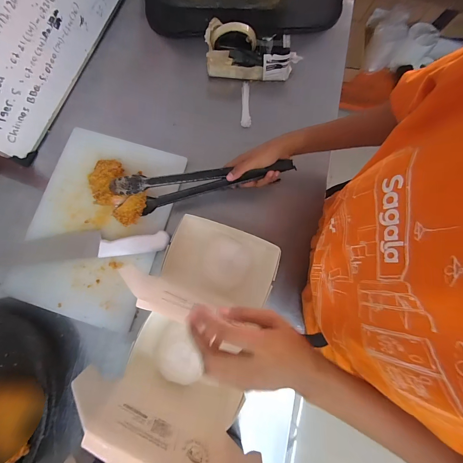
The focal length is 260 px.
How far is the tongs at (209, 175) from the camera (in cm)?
45.9
